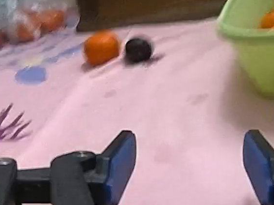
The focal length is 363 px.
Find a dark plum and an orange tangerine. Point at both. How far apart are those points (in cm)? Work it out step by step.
Dark plum: at (139, 49), depth ≈ 33.9 cm
Orange tangerine: at (100, 47), depth ≈ 34.3 cm
Gap across the image ≈ 3.9 cm
Depth gap = 34.3 - 33.9 = 0.4 cm
Total distance = sqrt(gap across the image^2 + depth gap^2) = sqrt(3.9^2 + 0.4^2) = 3.9 cm
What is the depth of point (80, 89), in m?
0.309
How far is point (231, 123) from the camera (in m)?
0.222
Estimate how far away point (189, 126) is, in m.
0.228
